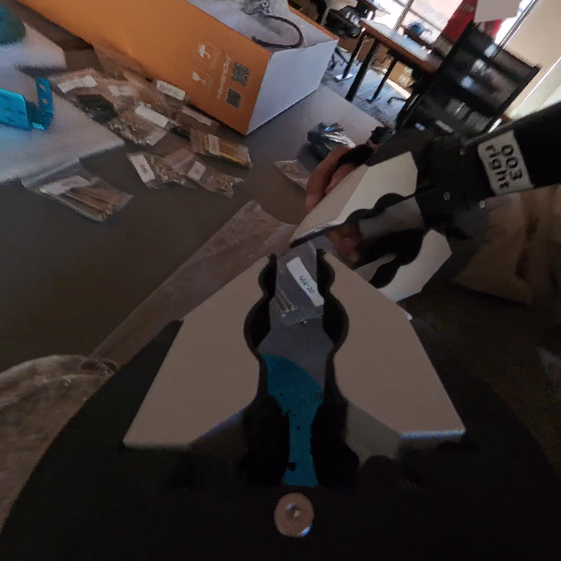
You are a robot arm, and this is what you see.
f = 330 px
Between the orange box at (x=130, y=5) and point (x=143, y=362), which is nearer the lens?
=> point (x=143, y=362)
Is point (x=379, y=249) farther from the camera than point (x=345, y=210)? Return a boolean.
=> true
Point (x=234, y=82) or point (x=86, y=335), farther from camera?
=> point (x=234, y=82)
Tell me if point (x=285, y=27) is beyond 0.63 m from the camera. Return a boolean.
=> false
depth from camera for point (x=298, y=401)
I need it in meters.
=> roughly 0.189 m
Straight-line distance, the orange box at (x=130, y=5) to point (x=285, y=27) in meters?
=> roughly 0.221 m
